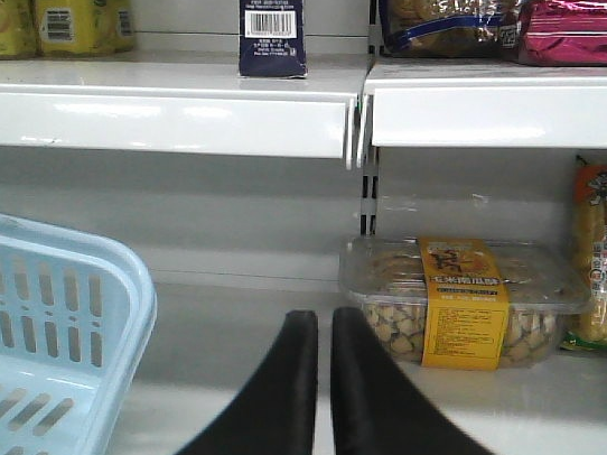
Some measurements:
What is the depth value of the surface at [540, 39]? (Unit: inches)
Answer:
13.2in
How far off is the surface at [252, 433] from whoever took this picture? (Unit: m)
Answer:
0.073m
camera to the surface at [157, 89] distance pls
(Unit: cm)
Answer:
30.2cm
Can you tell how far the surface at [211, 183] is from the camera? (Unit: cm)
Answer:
68.4cm
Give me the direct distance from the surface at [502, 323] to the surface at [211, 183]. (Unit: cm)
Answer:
37.1cm
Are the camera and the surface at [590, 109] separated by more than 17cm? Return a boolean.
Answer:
True
